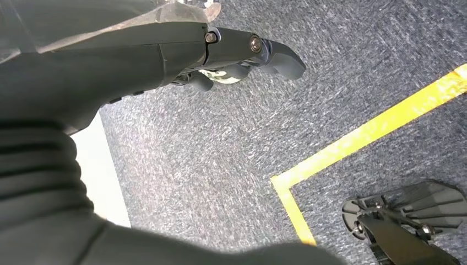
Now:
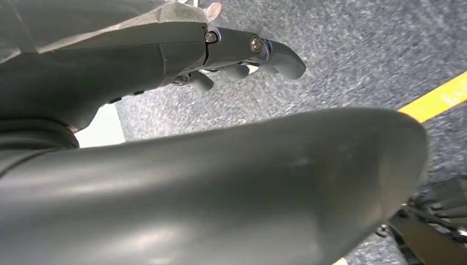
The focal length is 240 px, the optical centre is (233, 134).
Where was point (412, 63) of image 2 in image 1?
[384, 75]
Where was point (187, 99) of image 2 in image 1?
[173, 106]
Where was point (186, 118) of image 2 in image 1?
[173, 126]
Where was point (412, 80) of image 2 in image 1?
[384, 91]
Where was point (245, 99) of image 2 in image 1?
[230, 107]
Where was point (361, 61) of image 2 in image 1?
[339, 72]
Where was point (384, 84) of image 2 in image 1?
[360, 94]
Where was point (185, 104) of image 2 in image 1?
[171, 111]
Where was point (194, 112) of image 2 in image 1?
[180, 120]
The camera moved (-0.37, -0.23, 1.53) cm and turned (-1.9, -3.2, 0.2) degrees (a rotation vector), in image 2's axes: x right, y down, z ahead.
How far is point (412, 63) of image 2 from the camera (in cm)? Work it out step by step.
In image 1: (384, 75)
Lens distortion: small
Without the rotation = (384, 75) rotated by (1.9, 3.2, -0.2) degrees = (405, 63)
Parallax in x = 405 - 412 = -7 px, too small to triangulate
Depth by eye ≈ 45.9 cm
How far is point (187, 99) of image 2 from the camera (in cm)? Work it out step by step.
In image 1: (173, 106)
Lens distortion: small
Without the rotation = (173, 106) rotated by (1.9, 3.2, -0.2) degrees = (187, 98)
Parallax in y = 98 - 99 = -1 px, too small to triangulate
Depth by eye ≈ 93.6 cm
